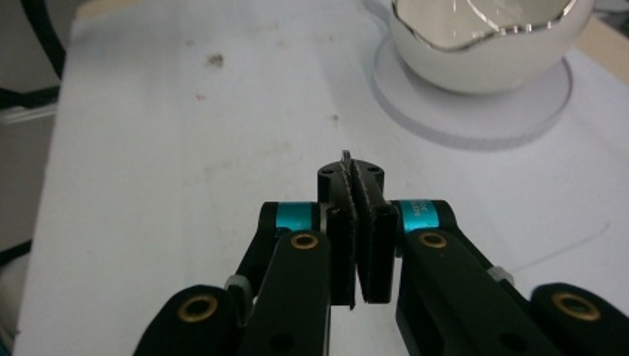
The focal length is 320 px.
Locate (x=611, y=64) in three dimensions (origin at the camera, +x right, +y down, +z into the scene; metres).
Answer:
(0.277, -0.105, 0.298)

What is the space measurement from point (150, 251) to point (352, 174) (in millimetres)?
192

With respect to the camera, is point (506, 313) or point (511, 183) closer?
point (506, 313)

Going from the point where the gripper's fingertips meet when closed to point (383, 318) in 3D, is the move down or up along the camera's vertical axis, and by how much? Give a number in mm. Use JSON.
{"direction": "down", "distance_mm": 79}

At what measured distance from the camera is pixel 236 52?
35.2 cm

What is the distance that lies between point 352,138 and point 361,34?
0.475 ft

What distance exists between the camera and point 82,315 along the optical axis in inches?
8.46

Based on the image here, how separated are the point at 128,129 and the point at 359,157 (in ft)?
0.72

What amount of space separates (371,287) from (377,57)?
0.27 metres

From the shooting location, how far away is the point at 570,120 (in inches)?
10.26

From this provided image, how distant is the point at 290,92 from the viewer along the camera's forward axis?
1.018 ft

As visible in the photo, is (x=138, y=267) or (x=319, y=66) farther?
(x=319, y=66)

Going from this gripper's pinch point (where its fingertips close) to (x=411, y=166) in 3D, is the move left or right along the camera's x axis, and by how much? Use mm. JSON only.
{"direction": "right", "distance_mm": 67}

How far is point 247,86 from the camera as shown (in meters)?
0.32

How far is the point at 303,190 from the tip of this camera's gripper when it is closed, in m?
0.14

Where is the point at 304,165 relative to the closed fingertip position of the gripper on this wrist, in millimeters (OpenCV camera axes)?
(-16, -16, 150)

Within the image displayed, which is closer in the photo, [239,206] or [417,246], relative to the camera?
[417,246]

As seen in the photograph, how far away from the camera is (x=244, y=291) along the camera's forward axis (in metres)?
0.07

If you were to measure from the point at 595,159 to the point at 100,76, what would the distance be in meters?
0.47

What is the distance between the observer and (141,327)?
20.7cm

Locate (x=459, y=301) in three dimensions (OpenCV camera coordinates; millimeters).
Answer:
(24, 21, 54)

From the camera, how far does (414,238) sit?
0.238 feet

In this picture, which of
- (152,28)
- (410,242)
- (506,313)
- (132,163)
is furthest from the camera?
(152,28)

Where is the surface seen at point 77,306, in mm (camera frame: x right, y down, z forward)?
(-161, 88, 219)

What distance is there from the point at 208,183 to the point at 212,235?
0.154 ft

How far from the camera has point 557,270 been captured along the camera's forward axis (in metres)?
0.20

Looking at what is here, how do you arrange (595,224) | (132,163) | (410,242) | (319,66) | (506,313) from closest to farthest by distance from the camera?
1. (506,313)
2. (410,242)
3. (595,224)
4. (132,163)
5. (319,66)
